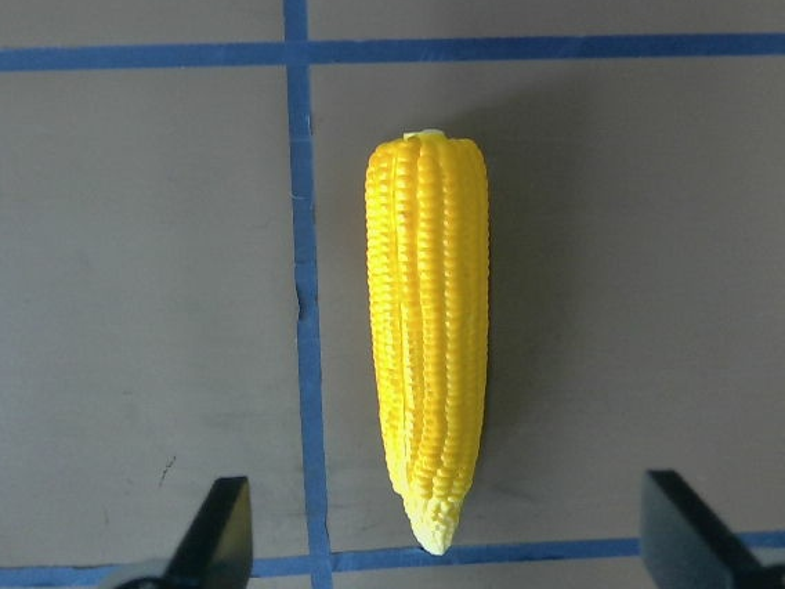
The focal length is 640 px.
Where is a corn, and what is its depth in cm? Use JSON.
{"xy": [429, 342], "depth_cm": 25.4}
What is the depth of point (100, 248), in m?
0.285
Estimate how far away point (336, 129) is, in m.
0.282
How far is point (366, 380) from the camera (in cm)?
30.1
